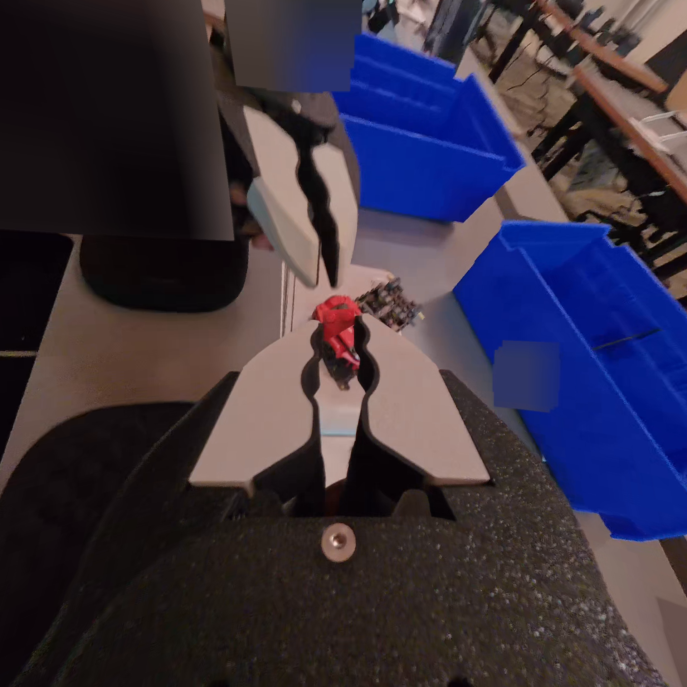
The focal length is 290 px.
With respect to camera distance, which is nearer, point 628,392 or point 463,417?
point 463,417

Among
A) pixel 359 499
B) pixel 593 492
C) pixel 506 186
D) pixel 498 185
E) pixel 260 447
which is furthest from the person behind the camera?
pixel 506 186

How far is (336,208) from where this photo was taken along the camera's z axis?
0.163m

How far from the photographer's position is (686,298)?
1.396 m

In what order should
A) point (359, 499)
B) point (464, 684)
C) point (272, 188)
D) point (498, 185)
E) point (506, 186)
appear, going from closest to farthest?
point (464, 684), point (272, 188), point (359, 499), point (498, 185), point (506, 186)

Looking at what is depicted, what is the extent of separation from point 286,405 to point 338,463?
174mm

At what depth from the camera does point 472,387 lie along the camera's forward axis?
0.318m

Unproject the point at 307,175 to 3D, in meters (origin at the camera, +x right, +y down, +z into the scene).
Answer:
(-0.021, -0.099, 0.170)

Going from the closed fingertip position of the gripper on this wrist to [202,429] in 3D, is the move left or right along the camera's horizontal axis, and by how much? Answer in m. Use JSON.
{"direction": "left", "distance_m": 0.035}

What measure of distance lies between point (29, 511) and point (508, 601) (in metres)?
0.228

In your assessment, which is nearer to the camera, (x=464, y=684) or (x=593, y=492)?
(x=464, y=684)

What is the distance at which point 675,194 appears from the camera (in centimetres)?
124.1

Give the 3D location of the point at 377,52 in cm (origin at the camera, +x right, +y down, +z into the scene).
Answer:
(4.6, -39.4, 39.0)

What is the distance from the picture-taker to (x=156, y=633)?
0.133 ft

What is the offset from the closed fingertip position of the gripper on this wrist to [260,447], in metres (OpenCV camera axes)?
(-0.019, 0.035, -0.073)

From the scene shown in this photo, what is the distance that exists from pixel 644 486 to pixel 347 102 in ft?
1.851

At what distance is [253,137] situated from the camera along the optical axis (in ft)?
0.461

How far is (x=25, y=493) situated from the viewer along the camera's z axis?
156 millimetres

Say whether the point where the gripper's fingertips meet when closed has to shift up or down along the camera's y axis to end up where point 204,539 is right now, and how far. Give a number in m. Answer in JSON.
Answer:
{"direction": "down", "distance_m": 0.044}

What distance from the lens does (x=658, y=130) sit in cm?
137.2

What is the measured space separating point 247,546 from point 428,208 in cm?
43.2

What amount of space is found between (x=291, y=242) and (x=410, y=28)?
1.000 meters

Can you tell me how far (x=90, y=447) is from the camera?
0.175m

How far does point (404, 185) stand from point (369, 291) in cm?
15.1

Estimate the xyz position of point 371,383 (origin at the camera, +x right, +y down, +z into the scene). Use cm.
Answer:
(0.9, 1.3, 9.1)

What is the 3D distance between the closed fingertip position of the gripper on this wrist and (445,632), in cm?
11.6
